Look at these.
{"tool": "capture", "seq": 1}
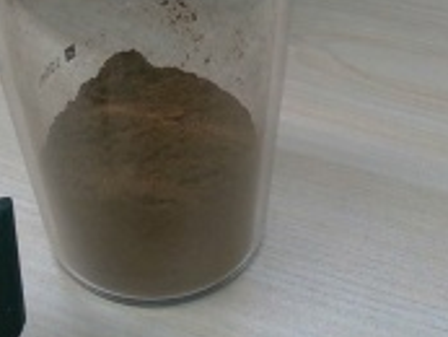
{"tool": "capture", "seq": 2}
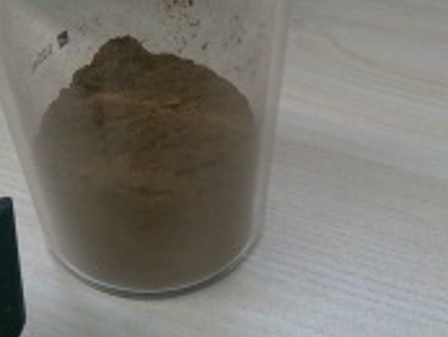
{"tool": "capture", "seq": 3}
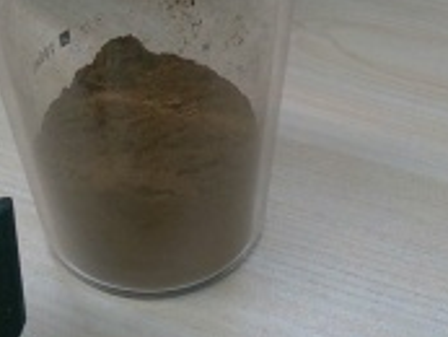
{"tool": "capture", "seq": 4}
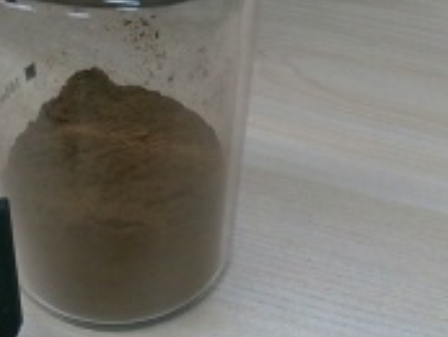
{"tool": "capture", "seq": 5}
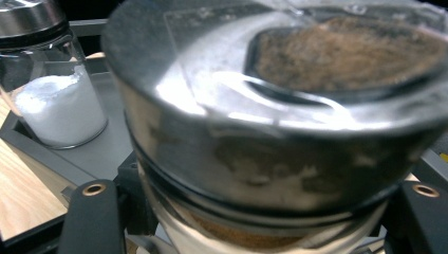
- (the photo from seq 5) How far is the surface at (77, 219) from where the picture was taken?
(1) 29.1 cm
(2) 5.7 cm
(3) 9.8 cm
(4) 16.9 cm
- 2
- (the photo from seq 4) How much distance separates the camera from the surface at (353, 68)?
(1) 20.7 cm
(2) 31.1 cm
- 2
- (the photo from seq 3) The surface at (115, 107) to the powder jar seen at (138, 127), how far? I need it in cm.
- 0.8 cm
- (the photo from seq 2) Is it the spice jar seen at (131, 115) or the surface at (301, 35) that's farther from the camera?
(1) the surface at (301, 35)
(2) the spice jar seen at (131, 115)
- 1
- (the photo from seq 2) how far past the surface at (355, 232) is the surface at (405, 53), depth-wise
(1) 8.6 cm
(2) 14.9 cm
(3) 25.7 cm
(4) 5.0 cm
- 1
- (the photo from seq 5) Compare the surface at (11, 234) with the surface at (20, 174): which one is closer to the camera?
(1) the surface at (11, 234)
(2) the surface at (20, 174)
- 1
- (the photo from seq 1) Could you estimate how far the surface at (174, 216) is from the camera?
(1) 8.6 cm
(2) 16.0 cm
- 2
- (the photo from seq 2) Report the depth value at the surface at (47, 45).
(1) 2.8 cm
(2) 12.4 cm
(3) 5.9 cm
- 2
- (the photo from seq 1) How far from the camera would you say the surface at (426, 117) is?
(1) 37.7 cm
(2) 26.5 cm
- 2
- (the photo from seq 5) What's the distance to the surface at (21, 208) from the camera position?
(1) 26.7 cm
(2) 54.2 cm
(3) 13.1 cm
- 1
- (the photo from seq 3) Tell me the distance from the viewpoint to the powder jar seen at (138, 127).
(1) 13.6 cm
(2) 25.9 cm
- 1
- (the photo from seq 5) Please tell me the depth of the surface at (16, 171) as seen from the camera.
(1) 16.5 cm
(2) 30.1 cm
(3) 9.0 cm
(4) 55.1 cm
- 2
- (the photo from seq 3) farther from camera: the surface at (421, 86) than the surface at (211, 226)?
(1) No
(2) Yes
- 2
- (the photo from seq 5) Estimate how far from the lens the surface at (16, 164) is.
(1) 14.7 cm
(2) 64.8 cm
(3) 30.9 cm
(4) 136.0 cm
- 3
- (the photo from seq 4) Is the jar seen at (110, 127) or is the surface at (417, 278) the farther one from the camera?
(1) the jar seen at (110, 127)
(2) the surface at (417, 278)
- 2
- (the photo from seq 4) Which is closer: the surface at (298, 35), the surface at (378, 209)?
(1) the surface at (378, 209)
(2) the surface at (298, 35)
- 1
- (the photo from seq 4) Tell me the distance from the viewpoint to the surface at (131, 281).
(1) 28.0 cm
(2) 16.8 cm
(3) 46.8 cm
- 2
